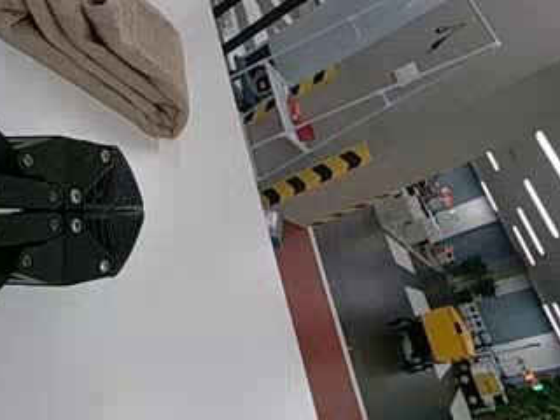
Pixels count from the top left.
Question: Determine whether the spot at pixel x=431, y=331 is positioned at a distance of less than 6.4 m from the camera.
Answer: Yes.

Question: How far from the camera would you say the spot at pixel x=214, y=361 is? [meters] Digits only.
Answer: 0.37

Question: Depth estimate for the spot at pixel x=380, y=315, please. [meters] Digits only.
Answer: 4.43

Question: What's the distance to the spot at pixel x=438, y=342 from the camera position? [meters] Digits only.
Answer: 4.31

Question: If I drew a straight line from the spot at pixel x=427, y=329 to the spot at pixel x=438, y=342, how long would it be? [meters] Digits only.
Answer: 0.16

